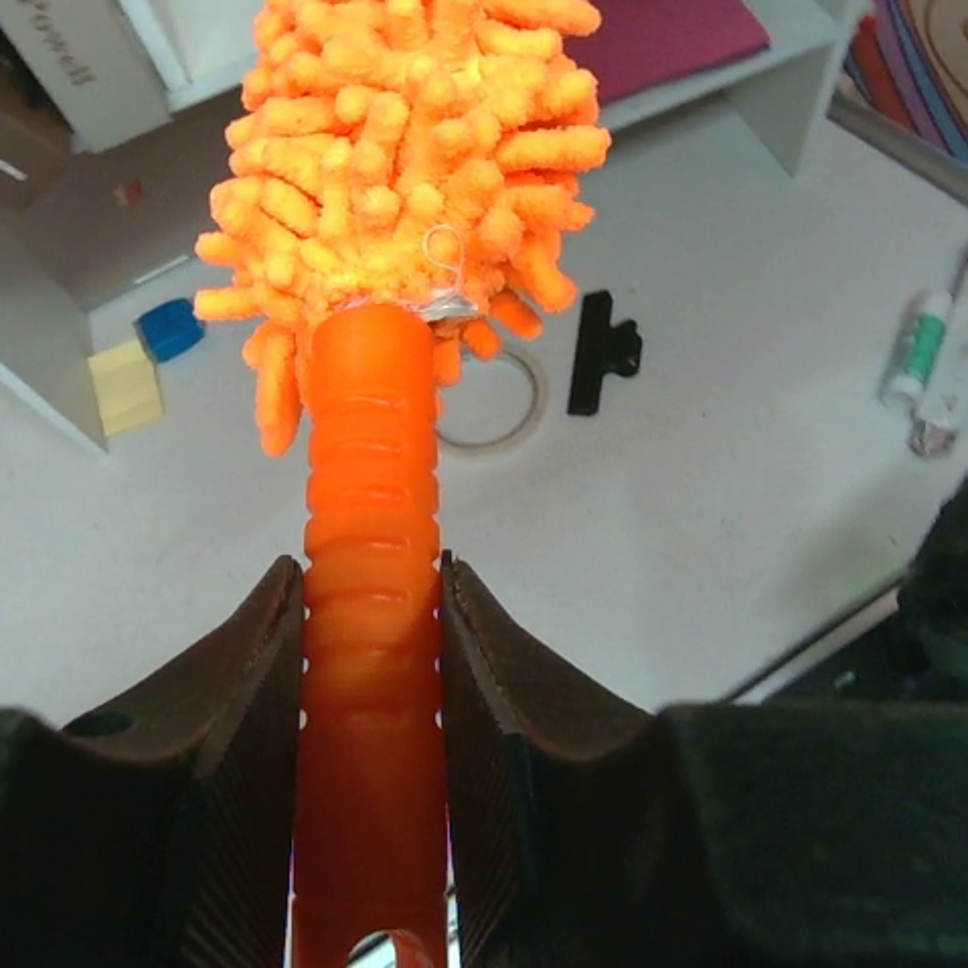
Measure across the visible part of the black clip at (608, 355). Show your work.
Physical span ~ 4.4 cm
Endpoints: (575, 350), (639, 360)
Apparent span = sqrt((639 - 575)**2 + (360 - 350)**2) = 65 px
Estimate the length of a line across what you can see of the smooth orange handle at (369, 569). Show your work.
Physical span ~ 10.4 cm
Endpoints: (369, 306), (369, 932)
Apparent span = 932 - 306 = 626 px
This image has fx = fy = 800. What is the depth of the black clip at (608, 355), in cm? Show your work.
Distance = focal length * physical span / apparent span = 800 * 4.4 / 65 = 54.2 cm
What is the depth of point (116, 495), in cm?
59.8
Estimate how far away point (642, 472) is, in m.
0.51
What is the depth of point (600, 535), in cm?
49.7
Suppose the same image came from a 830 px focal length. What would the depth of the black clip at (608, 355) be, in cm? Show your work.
Distance = focal length * physical span / apparent span = 830 * 4.4 / 65 = 56.2 cm
